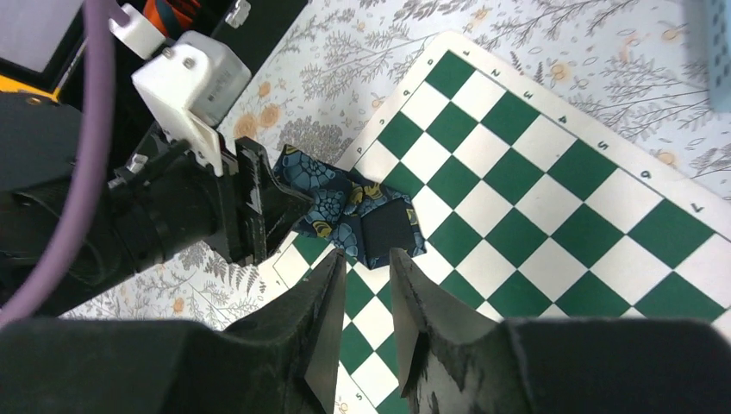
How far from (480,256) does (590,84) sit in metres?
0.168

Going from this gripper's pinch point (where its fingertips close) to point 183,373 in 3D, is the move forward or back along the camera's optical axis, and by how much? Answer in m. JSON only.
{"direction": "back", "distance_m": 0.117}

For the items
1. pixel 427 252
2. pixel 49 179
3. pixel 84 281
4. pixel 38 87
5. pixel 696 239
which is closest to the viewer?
pixel 49 179

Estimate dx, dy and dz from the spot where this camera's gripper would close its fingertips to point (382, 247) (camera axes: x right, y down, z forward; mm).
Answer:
(13, 17, 210)

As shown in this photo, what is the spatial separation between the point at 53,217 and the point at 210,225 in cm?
10.0

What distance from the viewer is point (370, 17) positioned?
411 mm

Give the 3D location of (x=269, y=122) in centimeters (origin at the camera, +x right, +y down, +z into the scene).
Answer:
(-12.3, -10.9, 45.9)

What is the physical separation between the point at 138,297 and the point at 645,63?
25.45 inches

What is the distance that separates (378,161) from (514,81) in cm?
14.5

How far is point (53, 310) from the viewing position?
19.0 centimetres

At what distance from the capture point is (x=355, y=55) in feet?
1.355

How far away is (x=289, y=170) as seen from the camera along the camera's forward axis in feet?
1.083

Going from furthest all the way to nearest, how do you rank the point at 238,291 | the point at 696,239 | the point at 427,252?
the point at 238,291
the point at 427,252
the point at 696,239

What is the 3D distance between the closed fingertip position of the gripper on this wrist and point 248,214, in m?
0.140

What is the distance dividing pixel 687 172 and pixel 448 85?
7.91 inches

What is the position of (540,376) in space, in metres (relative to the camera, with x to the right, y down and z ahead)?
(0.014, 0.014, 0.031)

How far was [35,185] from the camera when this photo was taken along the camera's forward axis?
0.141 meters

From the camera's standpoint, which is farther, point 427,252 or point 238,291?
point 238,291

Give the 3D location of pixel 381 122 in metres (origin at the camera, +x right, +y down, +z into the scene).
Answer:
(0.013, -0.091, 0.384)

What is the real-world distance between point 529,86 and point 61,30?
647mm

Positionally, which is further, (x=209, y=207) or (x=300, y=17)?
(x=300, y=17)

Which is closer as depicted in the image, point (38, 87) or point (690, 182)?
point (690, 182)

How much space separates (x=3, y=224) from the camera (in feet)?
0.493

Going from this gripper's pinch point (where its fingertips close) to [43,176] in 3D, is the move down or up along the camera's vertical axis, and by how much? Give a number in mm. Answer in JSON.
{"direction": "up", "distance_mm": 32}

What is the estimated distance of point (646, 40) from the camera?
0.943 feet

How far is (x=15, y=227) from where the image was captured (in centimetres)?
15.2

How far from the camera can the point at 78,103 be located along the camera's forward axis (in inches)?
21.69
